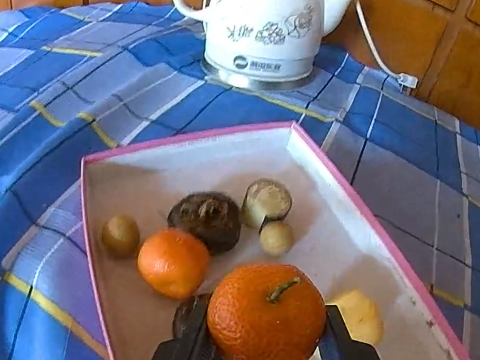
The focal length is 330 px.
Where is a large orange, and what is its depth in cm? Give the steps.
Position in the image: (266, 318)
Edges: (217, 349), (316, 287)
Size in pixels = sqrt((316 - 217)^2 + (349 - 287)^2) = 117 px
Real size ≈ 3.8 cm
Distance = focal length * real size / size in pixels = 330 * 3.8 / 117 = 10.7 cm
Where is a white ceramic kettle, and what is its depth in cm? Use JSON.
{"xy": [267, 16], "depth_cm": 32.1}
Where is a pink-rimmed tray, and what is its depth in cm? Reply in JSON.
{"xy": [398, 265], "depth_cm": 21.8}
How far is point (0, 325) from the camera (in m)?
0.167
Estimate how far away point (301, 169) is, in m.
0.296
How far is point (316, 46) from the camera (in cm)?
37.9
